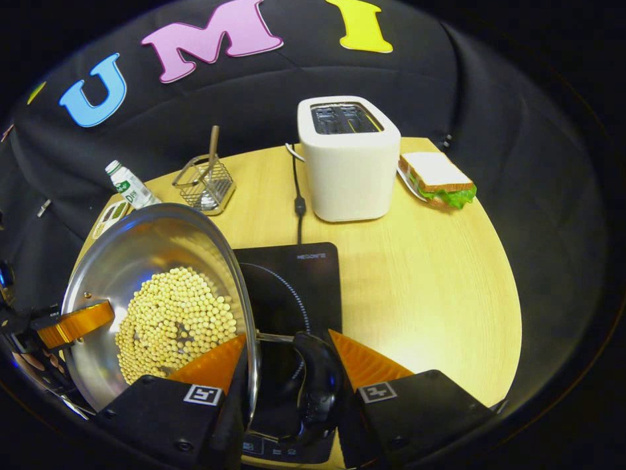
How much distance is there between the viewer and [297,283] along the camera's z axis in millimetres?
243

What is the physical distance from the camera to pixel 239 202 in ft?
1.36

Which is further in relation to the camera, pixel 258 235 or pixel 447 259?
pixel 258 235

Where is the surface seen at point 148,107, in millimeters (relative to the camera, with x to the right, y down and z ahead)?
(-530, -507, 422)

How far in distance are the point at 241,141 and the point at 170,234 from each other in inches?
22.56

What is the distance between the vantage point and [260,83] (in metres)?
0.46

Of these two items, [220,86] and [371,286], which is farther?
[220,86]

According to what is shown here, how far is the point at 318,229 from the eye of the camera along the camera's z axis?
13.45 inches

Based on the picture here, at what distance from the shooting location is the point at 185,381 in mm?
59

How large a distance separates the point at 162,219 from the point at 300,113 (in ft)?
0.88

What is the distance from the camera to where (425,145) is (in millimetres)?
460

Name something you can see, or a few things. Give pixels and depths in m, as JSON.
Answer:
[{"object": "black side handle", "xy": [319, 386], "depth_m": 0.079}]

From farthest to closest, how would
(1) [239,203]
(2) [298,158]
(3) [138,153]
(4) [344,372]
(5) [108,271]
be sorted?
(3) [138,153]
(2) [298,158]
(1) [239,203]
(5) [108,271]
(4) [344,372]

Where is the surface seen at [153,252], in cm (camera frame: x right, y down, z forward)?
(-18.5, 2.2, 19.6)

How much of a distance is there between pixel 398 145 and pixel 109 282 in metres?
0.42

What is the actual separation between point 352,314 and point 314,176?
20.8 centimetres

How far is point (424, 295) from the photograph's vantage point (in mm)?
249

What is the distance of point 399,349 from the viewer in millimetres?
210
